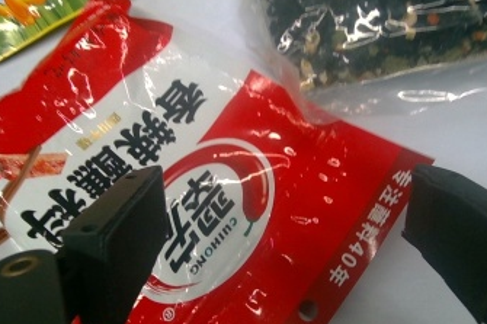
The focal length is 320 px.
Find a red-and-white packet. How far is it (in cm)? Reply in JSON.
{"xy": [287, 186], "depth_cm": 15.6}
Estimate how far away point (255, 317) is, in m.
0.137
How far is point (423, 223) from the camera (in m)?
0.086
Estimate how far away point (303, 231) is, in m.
0.146
